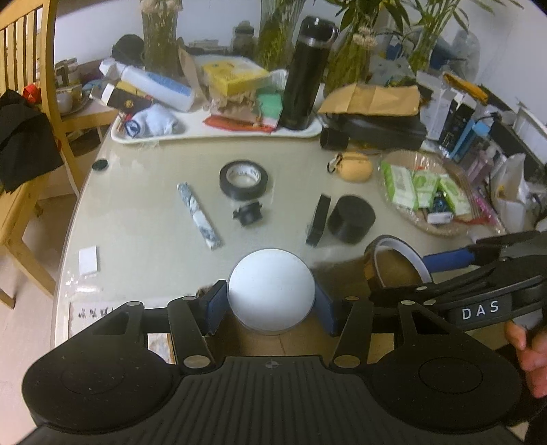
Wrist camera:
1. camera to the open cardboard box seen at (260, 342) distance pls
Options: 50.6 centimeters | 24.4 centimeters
24.4 centimeters
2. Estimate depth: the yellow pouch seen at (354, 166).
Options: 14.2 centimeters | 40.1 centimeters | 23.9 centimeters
40.1 centimeters
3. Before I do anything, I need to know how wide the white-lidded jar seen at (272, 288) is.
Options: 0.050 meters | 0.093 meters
0.050 meters
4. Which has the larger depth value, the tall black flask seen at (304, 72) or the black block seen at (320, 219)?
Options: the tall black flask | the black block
the tall black flask
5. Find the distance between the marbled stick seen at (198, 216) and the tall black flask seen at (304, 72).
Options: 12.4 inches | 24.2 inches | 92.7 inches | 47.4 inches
12.4 inches
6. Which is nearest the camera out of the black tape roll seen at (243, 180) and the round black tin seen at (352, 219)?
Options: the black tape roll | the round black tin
the round black tin
